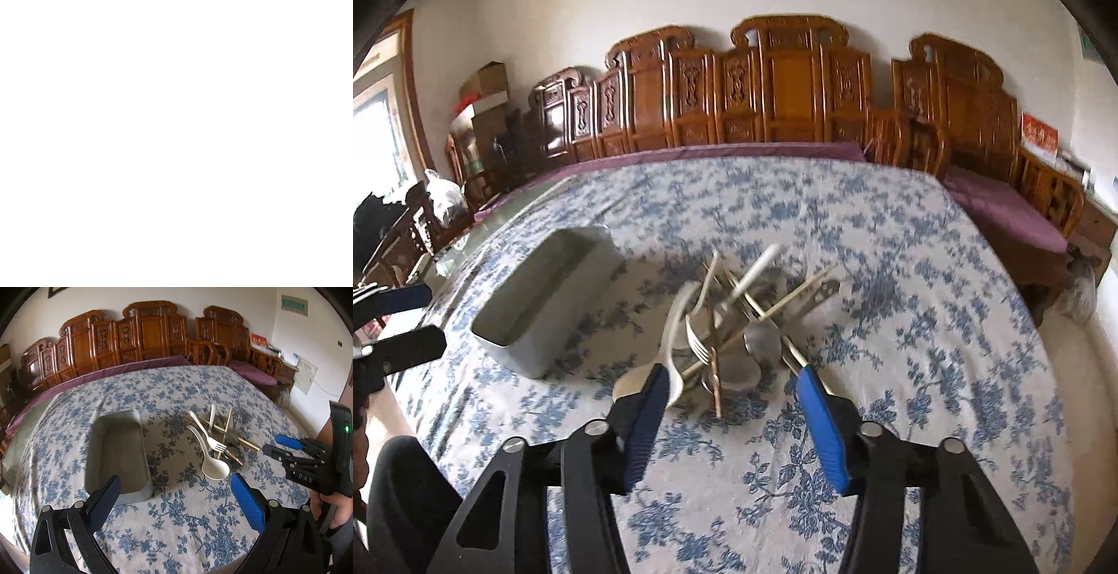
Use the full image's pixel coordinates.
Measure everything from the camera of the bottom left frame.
Q1. How far is point (x=271, y=477) to the empty grey metal tray at (x=119, y=450) (centimeters)? Answer in JSON.
A1. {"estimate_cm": 37.4}

Q2. What depth would a depth sensor at the camera report for the empty grey metal tray at (x=119, y=450) (centimeters)? Answer in JSON.
A2. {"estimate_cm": 30.4}

Q3. I'd like the distance from the camera to the white spoon at (x=212, y=465). Use centimeters. Answer in JSON.
A3. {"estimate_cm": 27.8}

Q4. At what distance from the camera does the white fork at (x=212, y=439) appear (centimeters)? Answer in JSON.
A4. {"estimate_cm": 29.6}

